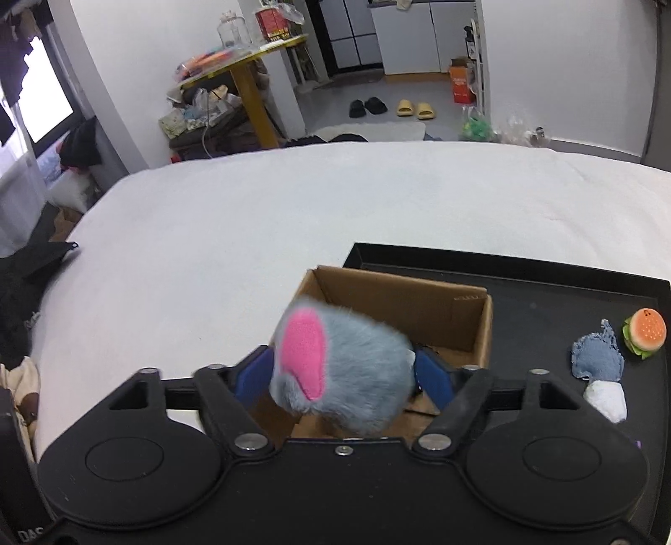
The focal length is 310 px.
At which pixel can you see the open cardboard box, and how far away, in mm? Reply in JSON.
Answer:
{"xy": [420, 302], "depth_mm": 250}

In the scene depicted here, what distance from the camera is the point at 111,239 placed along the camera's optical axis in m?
0.686

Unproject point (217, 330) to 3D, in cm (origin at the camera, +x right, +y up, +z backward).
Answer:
(-16.9, -7.0, -38.8)

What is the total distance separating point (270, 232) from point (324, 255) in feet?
0.401

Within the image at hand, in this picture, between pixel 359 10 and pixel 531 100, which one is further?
pixel 359 10

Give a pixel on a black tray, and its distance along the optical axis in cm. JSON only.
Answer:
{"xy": [524, 273], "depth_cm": 31.1}

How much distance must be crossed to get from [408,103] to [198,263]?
1787 mm

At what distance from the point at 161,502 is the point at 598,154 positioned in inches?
72.22

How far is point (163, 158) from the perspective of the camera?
1.372 m

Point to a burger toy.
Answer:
(644,331)

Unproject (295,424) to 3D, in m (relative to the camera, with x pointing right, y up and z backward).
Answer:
(-0.041, -0.124, -0.243)

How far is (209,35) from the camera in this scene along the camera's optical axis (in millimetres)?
1199

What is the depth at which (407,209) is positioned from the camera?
1.519ft

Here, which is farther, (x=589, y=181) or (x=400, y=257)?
(x=589, y=181)

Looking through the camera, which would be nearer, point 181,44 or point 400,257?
point 400,257

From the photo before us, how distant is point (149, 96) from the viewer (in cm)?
118.9

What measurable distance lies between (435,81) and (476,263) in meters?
2.477

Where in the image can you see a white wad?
(606,400)

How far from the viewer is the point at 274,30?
0.800 metres

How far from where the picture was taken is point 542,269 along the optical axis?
0.976 ft

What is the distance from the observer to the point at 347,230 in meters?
0.458
